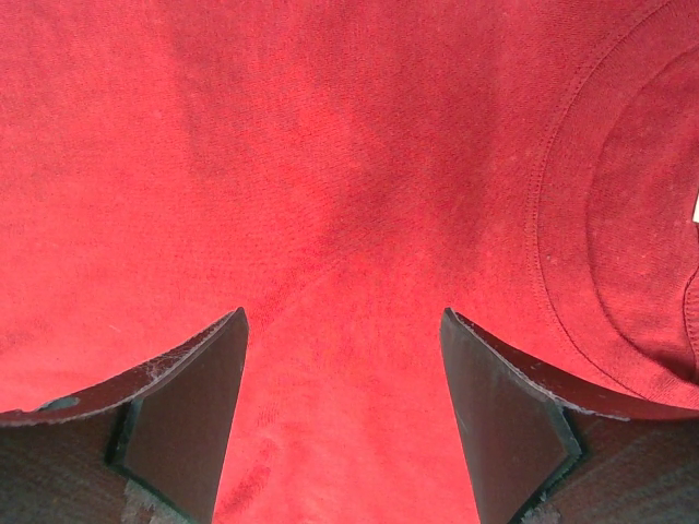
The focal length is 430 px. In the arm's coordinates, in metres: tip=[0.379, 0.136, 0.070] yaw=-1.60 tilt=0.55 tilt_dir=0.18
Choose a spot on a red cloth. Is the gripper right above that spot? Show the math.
Red cloth: pixel (343, 169)
Spot straight below the gripper: (358, 268)
Error right in the picture ≈ -0.006 m
Error up in the picture ≈ 0.046 m
Picture right, in the arm's axes = (cos(yaw), sin(yaw)) = (cos(-1.60), sin(-1.60)) = (-0.029, -1.000)
Picture up, in the arm's axes = (-sin(yaw), cos(yaw)) = (1.000, -0.029)
Move = error right × picture right + error up × picture up = -0.006 × (-0.029, -1.000) + 0.046 × (1.000, -0.029) = (0.046, 0.005) m
Goal = tip + move = (0.379, 0.136) + (0.046, 0.005) = (0.425, 0.141) m
Distance to move = √(0.046² + 0.005²) = 0.046 m
Lined up (within 0.02 m)? 0.046 ≥ 0.02, so no
